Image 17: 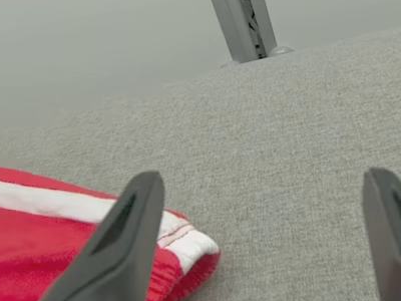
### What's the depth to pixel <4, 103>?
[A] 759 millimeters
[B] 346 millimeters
A

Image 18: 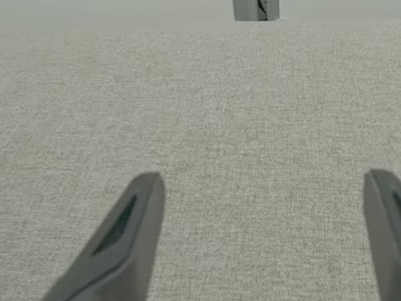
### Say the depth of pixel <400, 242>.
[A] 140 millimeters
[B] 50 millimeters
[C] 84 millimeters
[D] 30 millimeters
C

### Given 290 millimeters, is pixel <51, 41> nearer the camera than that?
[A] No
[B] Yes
A

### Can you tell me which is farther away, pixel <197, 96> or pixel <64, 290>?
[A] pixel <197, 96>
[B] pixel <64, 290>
A

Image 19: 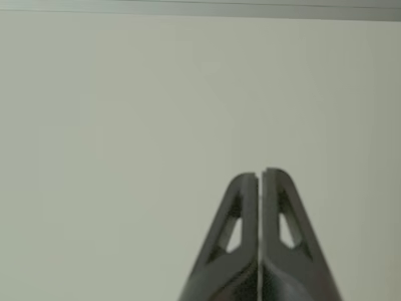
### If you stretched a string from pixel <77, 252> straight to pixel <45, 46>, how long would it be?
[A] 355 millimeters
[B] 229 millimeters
A

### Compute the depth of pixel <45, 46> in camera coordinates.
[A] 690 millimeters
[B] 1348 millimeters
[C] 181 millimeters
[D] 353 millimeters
A

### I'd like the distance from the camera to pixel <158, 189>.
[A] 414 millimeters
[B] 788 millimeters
B

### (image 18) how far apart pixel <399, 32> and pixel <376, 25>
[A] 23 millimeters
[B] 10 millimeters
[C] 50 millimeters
A

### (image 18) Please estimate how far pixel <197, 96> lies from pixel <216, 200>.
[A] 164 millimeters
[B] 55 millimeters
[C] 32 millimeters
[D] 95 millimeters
D

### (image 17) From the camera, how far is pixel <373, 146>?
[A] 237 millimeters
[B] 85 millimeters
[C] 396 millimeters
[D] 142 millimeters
A

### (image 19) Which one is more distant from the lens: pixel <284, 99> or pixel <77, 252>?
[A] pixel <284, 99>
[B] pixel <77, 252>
B

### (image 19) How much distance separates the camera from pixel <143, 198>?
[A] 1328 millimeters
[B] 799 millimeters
B

